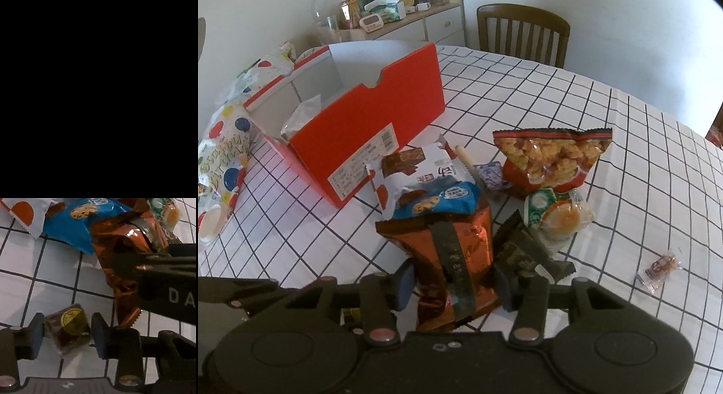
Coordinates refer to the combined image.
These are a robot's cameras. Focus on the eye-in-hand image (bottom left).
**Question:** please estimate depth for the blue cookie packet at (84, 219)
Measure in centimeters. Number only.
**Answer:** 18.4

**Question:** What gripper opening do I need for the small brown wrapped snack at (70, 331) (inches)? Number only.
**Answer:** 1.1

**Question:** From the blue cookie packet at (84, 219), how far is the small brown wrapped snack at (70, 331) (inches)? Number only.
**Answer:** 3.8

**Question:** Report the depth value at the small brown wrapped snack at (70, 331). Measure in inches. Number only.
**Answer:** 5.4

